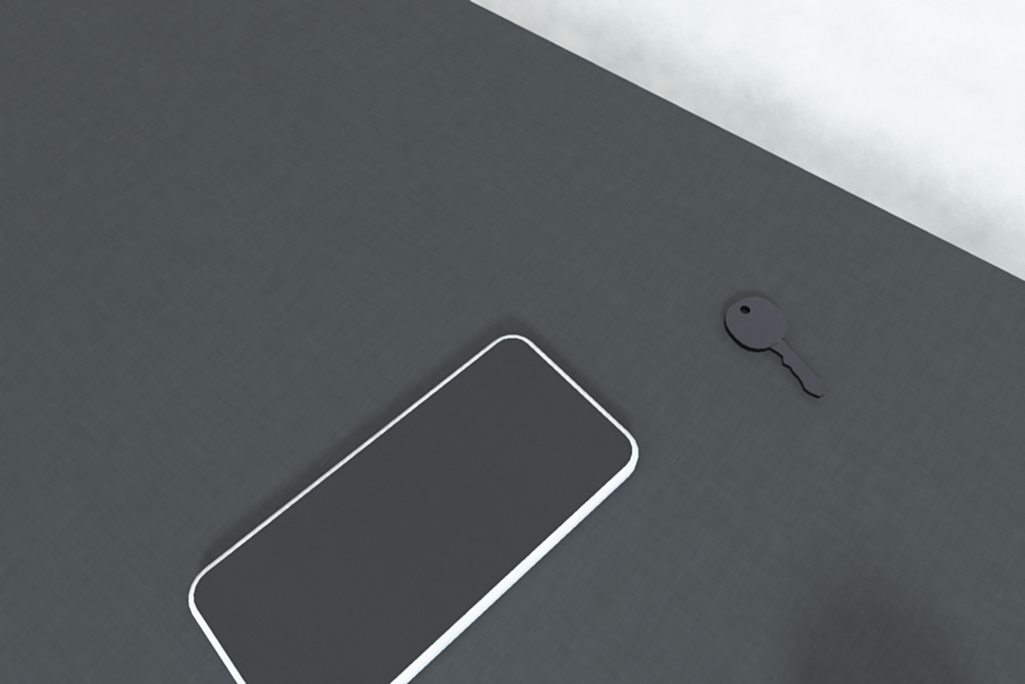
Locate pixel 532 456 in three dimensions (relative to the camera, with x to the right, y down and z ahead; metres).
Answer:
(0.007, 0.040, 0.263)

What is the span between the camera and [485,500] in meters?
0.256

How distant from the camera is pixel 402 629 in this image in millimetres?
236

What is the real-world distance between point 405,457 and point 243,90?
221 millimetres

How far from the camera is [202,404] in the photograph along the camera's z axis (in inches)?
11.28

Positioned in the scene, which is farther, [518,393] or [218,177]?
[218,177]

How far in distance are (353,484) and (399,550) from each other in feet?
0.095

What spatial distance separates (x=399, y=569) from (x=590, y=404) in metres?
0.088

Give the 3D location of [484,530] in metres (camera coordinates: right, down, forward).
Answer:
(-0.010, 0.063, 0.251)

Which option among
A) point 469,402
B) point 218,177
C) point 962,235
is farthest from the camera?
point 962,235

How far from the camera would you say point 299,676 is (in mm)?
230

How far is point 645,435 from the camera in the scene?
275 mm

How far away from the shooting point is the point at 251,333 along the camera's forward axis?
302mm

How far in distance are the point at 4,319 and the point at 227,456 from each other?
12.1 centimetres

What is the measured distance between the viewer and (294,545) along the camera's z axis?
25.0 cm

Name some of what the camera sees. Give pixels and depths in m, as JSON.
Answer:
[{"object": "phone", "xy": [416, 528], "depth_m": 0.252}]

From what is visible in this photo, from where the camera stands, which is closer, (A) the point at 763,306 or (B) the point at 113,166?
(A) the point at 763,306

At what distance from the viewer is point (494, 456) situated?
0.264 m
